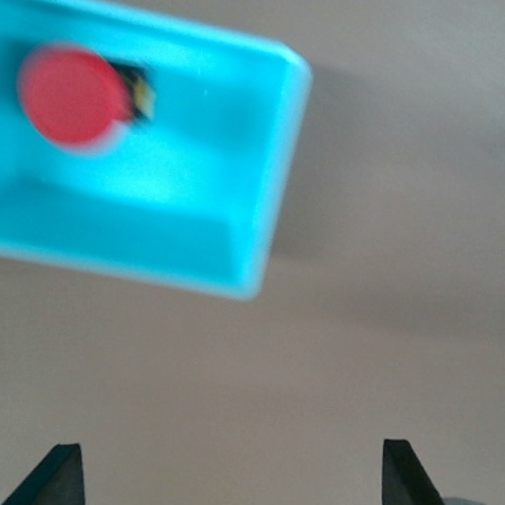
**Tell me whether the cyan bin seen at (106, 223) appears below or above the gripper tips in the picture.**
above

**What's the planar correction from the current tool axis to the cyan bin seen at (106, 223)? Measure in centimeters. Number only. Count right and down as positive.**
[-7.3, -7.3]

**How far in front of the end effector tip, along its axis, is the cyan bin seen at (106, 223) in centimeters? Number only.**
10.5

